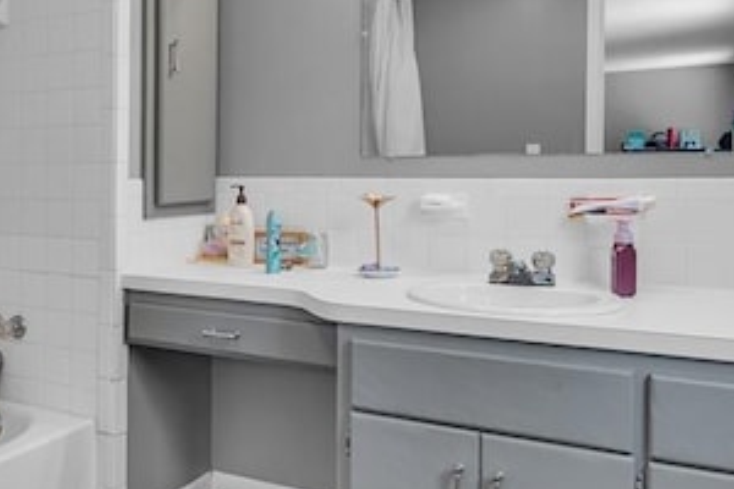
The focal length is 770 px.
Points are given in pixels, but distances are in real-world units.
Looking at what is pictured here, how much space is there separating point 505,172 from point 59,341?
1.46 metres

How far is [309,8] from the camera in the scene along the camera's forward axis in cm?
250

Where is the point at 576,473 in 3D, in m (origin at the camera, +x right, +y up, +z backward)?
(0.42, -0.46, -1.59)

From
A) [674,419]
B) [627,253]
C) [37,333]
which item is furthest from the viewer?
[37,333]

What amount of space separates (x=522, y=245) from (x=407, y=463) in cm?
79

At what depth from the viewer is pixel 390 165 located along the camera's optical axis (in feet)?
7.98

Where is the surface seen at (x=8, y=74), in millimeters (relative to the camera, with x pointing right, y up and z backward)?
(-1172, 556, -2428)

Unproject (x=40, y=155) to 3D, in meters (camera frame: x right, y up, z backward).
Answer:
(-1.04, 0.28, -2.37)

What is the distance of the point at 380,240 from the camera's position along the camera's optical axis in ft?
7.98

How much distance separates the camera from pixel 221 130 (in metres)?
2.66

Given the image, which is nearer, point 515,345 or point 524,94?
point 515,345

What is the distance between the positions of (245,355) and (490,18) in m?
1.20

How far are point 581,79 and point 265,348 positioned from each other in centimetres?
114

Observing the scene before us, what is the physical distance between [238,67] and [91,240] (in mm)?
787

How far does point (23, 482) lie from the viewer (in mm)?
2064

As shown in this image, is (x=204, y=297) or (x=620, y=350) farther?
(x=204, y=297)

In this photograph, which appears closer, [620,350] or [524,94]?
[620,350]

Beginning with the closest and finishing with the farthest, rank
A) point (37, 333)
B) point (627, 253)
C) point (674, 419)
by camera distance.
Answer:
1. point (674, 419)
2. point (627, 253)
3. point (37, 333)

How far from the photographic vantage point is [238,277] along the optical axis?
2.21 metres

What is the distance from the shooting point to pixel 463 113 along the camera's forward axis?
2.31 metres

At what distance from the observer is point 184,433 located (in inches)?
103

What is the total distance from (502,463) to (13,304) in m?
1.66

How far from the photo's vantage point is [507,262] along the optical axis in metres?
2.11
